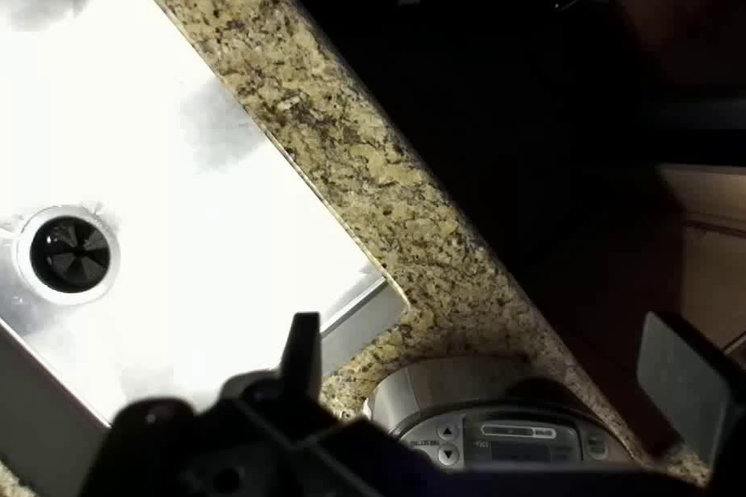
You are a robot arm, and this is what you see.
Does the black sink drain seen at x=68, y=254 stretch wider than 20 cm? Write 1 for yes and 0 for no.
0
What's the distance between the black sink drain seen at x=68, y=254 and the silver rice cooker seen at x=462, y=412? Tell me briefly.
Just about 51.7 cm.
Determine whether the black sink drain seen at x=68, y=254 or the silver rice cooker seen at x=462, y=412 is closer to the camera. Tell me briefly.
Closer: the silver rice cooker
